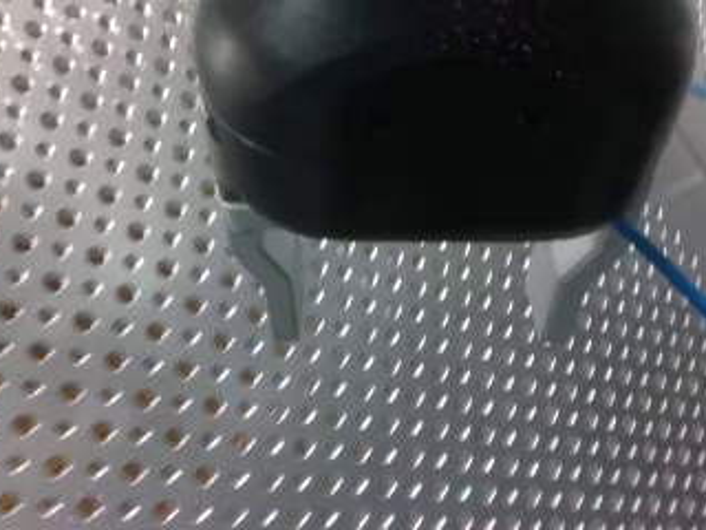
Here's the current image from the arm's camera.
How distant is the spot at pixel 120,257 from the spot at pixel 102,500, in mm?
100
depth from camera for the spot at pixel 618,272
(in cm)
41.5
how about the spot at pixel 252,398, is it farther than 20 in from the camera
Nope.
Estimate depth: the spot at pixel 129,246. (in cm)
29.5
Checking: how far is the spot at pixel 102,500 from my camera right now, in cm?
26.3
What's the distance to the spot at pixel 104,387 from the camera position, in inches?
10.8
